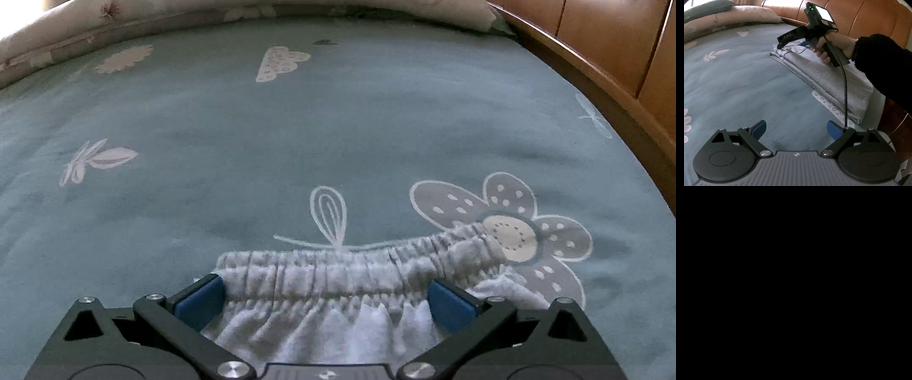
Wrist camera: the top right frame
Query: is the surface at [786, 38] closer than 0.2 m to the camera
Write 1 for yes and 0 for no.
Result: 0
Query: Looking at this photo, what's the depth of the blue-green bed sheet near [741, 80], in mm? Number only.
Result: 224
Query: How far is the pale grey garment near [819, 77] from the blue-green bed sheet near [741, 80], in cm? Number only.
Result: 18
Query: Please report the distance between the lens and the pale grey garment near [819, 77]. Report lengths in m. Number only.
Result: 0.24
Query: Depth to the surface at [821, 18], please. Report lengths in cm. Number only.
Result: 19
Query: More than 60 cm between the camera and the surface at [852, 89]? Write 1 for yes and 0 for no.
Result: 0
